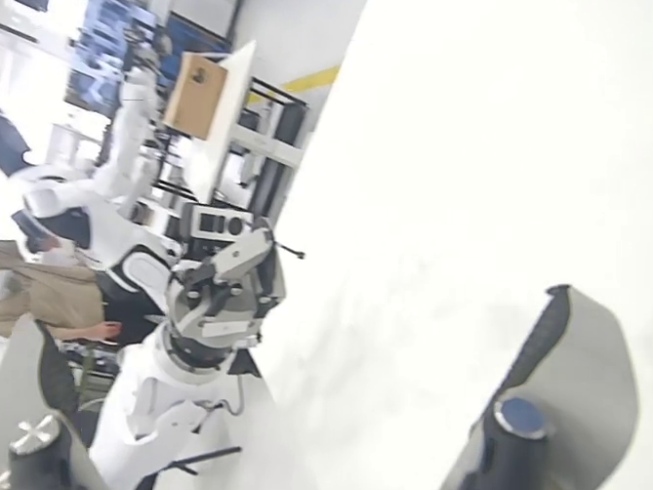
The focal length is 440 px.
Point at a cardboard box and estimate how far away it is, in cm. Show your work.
Position in the image: (201, 81)
Endpoints: (183, 132), (207, 58)
Apparent size = sqrt((207 - 183)**2 + (132 - 58)**2) = 78 px
Real size ~ 30.9 cm
Distance = focal length * real size / apparent size = 440 * 30.9 / 78 = 174.3 cm
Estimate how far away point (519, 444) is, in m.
0.076
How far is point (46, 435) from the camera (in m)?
0.084
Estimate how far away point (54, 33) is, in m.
4.130
